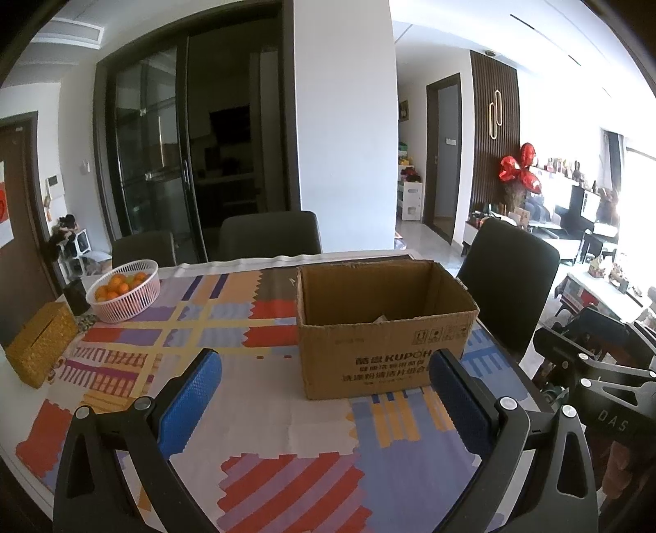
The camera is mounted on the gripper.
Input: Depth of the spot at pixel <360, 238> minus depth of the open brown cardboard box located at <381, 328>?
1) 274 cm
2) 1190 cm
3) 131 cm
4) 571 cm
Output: 3) 131 cm
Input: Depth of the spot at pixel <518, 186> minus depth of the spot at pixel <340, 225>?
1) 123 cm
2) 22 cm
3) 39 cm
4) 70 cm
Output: 3) 39 cm
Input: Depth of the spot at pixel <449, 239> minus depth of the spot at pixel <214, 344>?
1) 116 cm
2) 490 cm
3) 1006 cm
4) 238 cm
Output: 4) 238 cm
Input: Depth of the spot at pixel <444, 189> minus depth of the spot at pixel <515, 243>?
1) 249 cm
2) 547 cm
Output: 1) 249 cm
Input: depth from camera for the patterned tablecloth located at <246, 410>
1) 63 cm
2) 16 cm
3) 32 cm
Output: 3) 32 cm
